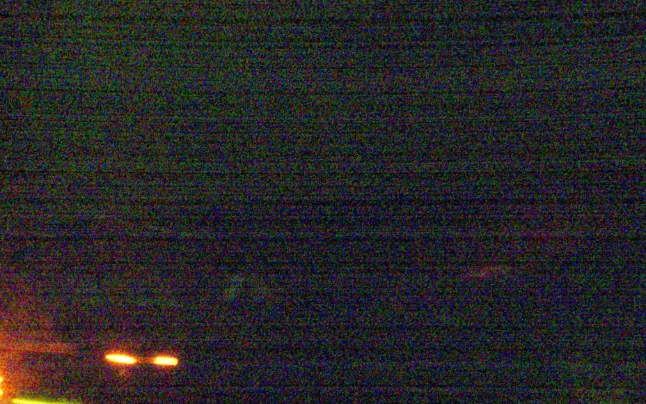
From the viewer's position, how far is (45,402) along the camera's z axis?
12.5 ft

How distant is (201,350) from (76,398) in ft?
5.38

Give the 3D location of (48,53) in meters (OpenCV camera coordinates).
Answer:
(-1.33, -0.68, 3.39)

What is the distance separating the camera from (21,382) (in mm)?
3796

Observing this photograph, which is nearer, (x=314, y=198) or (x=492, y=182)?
(x=492, y=182)

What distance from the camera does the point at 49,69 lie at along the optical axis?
11.1 feet

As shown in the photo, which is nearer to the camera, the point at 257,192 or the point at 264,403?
the point at 257,192

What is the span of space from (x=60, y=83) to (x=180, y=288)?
3.74 ft

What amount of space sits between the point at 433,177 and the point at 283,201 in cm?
61

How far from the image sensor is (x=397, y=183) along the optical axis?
2.23 metres

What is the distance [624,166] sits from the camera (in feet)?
6.17

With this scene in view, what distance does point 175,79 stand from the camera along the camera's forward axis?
115 inches

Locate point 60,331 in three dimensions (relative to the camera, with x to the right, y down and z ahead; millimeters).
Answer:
(-1295, 610, 3275)

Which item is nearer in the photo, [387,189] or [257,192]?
[387,189]

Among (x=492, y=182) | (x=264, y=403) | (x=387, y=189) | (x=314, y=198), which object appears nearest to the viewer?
(x=492, y=182)

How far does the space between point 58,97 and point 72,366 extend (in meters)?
1.56

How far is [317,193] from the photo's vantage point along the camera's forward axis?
2451 millimetres

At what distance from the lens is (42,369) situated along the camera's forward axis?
12.9ft

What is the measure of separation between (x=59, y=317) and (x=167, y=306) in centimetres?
61

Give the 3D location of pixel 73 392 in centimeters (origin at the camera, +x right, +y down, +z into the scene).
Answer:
(-147, 107, 388)

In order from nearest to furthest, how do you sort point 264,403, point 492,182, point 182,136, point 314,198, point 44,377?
1. point 492,182
2. point 314,198
3. point 182,136
4. point 264,403
5. point 44,377

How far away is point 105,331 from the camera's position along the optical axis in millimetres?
3529

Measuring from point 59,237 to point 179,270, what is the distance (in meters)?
0.87
